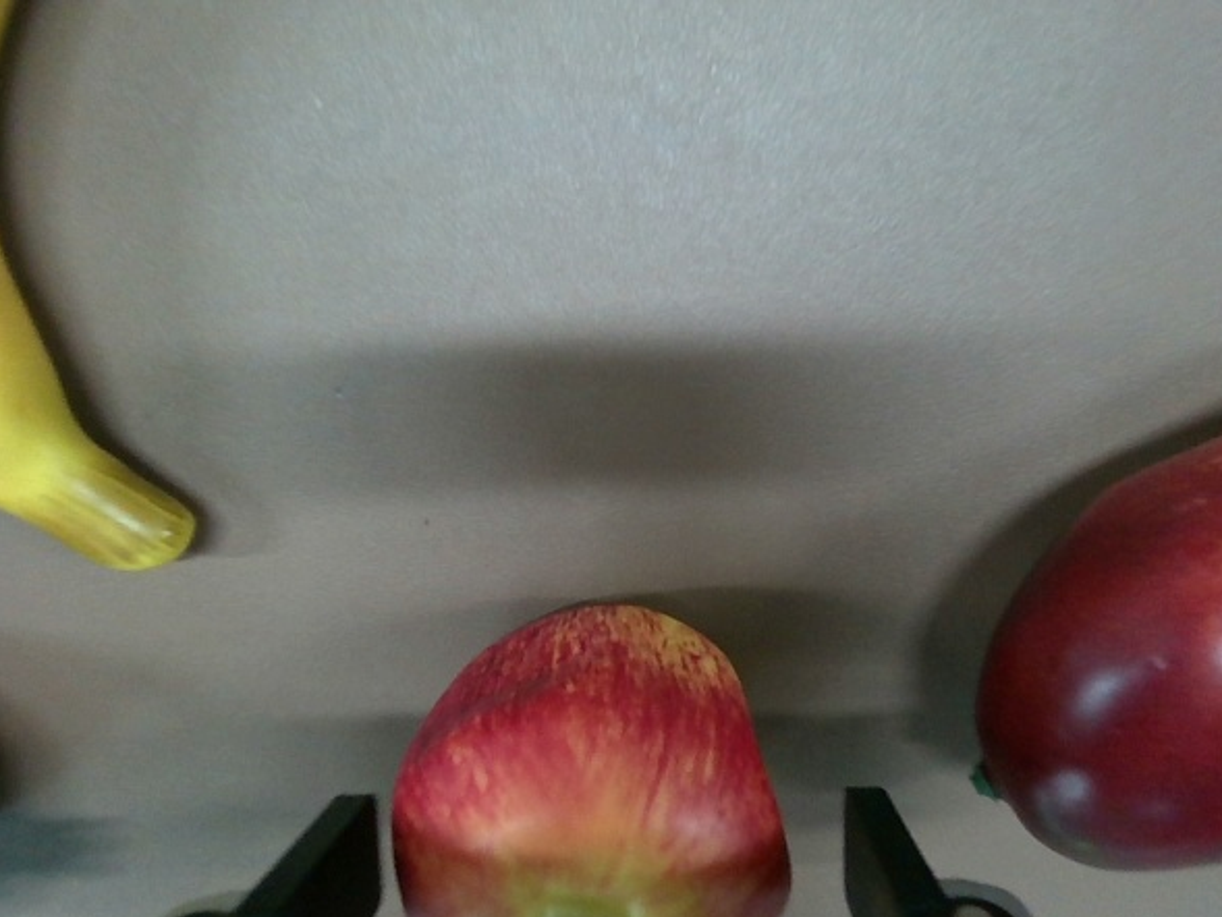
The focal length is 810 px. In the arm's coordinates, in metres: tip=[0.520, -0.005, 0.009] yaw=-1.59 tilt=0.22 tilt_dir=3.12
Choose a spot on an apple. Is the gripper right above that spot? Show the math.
Apple: at (588, 828)
Spot straight below the gripper: (620, 759)
Gap right in the image ~ -0.001 m
Gap up in the image ~ 0.028 m, after correcting for the viewing angle (in raw pixels, the point is below the landing spot)
Image right, in the arm's axes = (cos(yaw), sin(yaw)) = (cos(-1.59), sin(-1.59)) = (-0.019, -1.000)
Image up, in the arm's axes = (-sin(yaw), cos(yaw)) = (1.000, -0.019)
Move = gap right * image right + gap up * image up = -0.001 * (-0.019, -1.000) + 0.028 * (1.000, -0.019) = (0.028, 0.000) m
Goal = tip + move = (0.520, -0.005) + (0.028, 0.000) = (0.548, -0.005) m
Distance to move = sqrt(0.028**2 + 0.000**2) = 0.028 m
Lined up (within 0.02 m)? 0.028 >= 0.02, so no
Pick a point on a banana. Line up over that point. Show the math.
Banana: at (59, 478)
Spot straight below the gripper: (620, 759)
Gap right in the image ~ -0.098 m
Gap up in the image ~ 0.072 m
Image right, in the arm's axes = (cos(yaw), sin(yaw)) = (cos(-1.59), sin(-1.59)) = (-0.019, -1.000)
Image up, in the arm's axes = (-sin(yaw), cos(yaw)) = (1.000, -0.019)
Move = gap right * image right + gap up * image up = -0.098 * (-0.019, -1.000) + 0.072 * (1.000, -0.019) = (0.074, 0.097) m
Goal = tip + move = (0.520, -0.005) + (0.074, 0.097) = (0.594, 0.092) m
Distance to move = sqrt(0.074**2 + 0.097**2) = 0.122 m
Lined up already (within 0.02 m)? 0.122 >= 0.02, so no
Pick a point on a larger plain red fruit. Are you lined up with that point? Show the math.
Larger plain red fruit: at (1150, 696)
Spot straight below the gripper: (620, 759)
Gap right in the image ~ 0.087 m
Gap up in the image ~ 0.042 m
Image right, in the arm's axes = (cos(yaw), sin(yaw)) = (cos(-1.59), sin(-1.59)) = (-0.019, -1.000)
Image up, in the arm's axes = (-sin(yaw), cos(yaw)) = (1.000, -0.019)
Move = gap right * image right + gap up * image up = 0.087 * (-0.019, -1.000) + 0.042 * (1.000, -0.019) = (0.040, -0.088) m
Goal = tip + move = (0.520, -0.005) + (0.040, -0.088) = (0.560, -0.093) m
Distance to move = sqrt(0.040**2 + (-0.088)**2) = 0.097 m
Lined up (within 0.02 m)? 0.097 >= 0.02, so no
